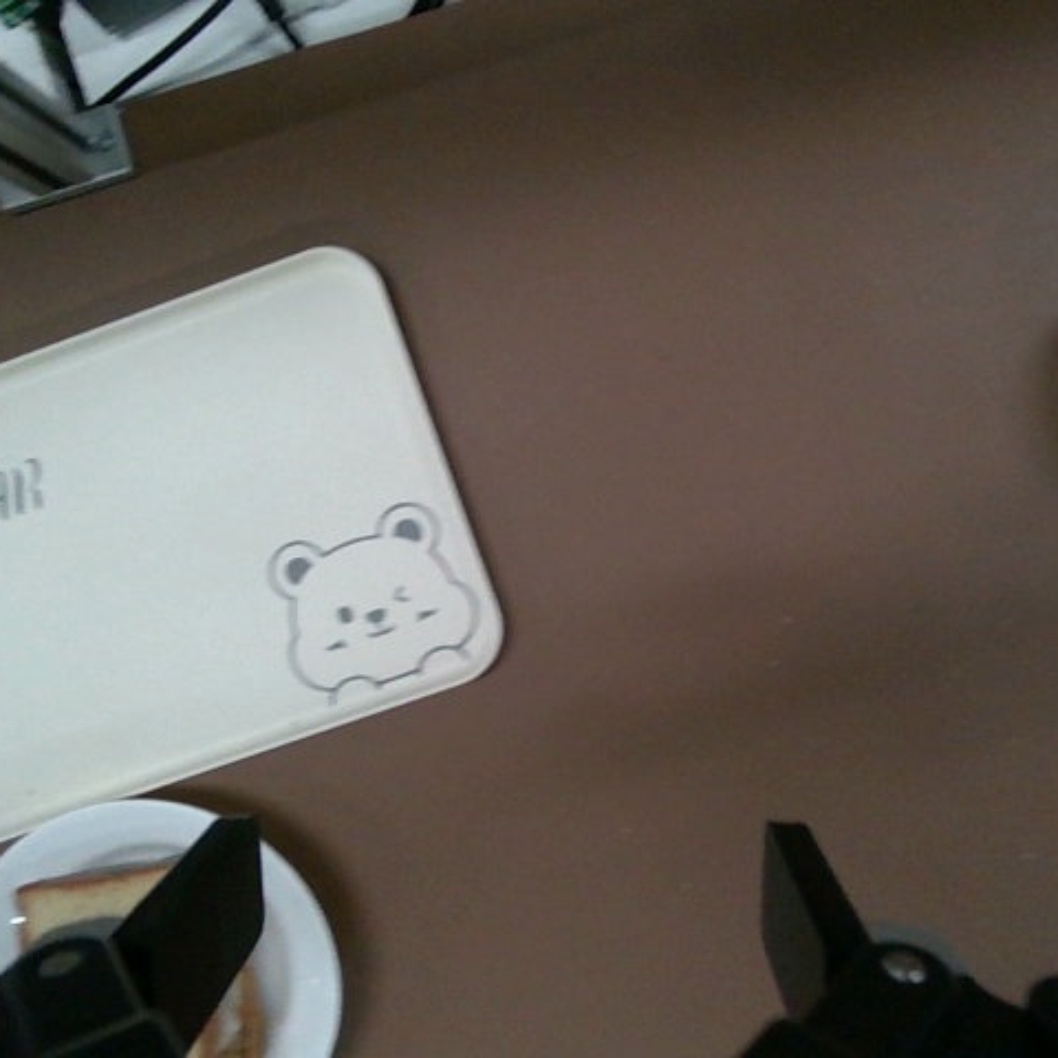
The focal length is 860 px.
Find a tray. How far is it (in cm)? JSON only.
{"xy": [170, 545], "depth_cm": 51.2}
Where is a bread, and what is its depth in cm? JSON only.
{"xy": [89, 902], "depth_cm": 49.1}
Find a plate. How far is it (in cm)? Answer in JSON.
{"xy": [122, 832], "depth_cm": 49.6}
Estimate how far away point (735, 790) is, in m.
0.513
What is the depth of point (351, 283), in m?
0.497
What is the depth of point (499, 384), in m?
0.507
